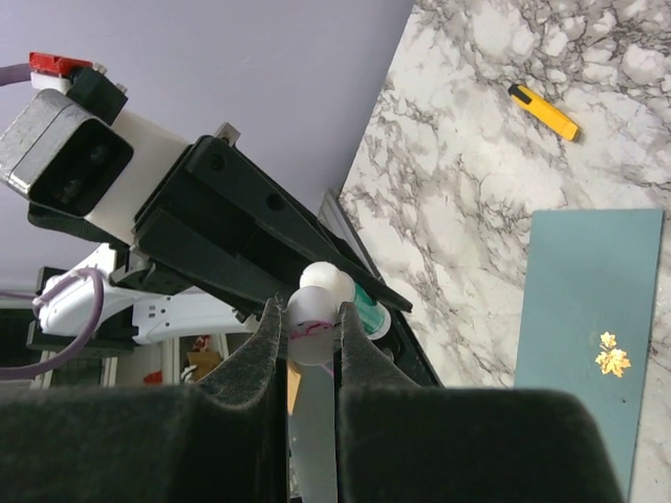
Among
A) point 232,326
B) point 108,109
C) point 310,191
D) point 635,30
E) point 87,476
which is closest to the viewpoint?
point 87,476

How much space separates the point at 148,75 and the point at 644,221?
0.65 meters

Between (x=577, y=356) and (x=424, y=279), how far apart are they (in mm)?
222

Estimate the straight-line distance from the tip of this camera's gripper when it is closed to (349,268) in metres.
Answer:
0.04

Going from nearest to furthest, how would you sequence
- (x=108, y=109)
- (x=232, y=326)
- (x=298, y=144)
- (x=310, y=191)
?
(x=108, y=109), (x=232, y=326), (x=298, y=144), (x=310, y=191)

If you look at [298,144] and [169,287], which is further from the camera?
[298,144]

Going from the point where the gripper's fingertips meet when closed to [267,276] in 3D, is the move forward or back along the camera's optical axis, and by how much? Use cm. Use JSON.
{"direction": "forward", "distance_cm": 4.5}

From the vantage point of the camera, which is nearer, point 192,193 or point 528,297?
point 192,193

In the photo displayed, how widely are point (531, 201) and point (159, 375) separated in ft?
7.98

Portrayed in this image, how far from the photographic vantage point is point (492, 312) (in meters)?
0.43

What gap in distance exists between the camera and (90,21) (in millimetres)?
551

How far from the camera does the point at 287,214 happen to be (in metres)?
0.20

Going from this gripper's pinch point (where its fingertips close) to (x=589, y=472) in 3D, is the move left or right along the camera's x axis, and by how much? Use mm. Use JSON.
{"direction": "right", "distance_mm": 24}

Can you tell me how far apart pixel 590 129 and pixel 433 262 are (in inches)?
9.11

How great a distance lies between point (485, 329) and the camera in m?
0.44

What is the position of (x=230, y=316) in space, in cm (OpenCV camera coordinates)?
(-14.3, 8.2, 54.0)

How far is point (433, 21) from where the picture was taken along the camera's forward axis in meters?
0.56

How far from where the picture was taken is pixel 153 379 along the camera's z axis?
233.3 centimetres

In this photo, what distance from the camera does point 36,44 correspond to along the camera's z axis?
54.7 centimetres

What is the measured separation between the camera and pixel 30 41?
544 mm

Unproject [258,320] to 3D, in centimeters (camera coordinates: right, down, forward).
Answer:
(-4.7, 3.8, 24.1)

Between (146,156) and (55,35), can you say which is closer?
(146,156)

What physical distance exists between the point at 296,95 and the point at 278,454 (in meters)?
0.69

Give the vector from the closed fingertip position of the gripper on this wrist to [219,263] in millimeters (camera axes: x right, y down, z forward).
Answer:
(-50, -15, 43)

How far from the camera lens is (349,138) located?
771 millimetres

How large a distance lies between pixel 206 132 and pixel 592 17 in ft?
1.83

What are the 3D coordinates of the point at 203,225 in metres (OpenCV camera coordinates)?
(-0.065, -0.014, 0.197)
